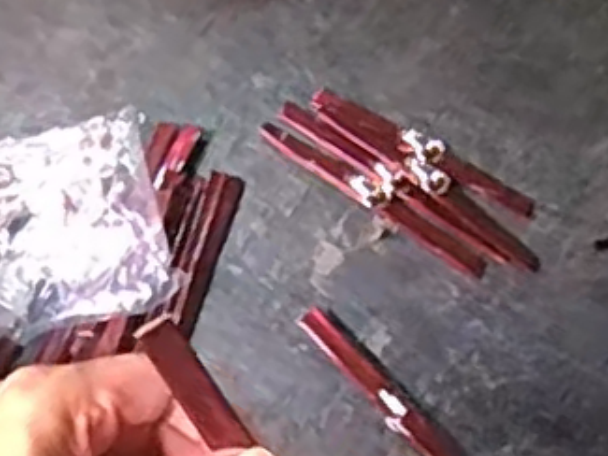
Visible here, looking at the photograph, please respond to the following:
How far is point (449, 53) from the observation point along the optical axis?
648 mm

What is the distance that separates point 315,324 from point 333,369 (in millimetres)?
26

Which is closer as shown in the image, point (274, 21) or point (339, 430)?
point (339, 430)

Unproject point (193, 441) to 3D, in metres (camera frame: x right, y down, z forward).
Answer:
(-0.035, 0.068, 0.342)

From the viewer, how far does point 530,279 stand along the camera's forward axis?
0.592 metres

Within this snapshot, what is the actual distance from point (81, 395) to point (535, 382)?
32.3 centimetres

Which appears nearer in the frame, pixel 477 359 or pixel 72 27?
pixel 477 359

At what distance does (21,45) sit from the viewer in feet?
2.140

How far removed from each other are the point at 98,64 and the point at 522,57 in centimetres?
25.8

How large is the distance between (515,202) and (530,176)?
2.0cm

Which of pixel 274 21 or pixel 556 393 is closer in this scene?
pixel 556 393

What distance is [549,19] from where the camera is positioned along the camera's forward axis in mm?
658

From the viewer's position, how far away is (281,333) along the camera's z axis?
0.582 metres

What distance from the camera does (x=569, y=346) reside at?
579 millimetres

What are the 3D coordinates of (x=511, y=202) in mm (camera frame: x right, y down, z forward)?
(117, -14, 608)

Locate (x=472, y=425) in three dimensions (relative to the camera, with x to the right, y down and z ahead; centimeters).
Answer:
(8.7, 10.2, 56.6)

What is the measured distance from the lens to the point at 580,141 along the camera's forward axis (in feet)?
2.060

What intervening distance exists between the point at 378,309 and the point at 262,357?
0.068m

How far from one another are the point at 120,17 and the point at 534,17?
10.02 inches

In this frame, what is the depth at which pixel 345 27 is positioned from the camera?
2.134 ft

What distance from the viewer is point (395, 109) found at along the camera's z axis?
0.628 meters
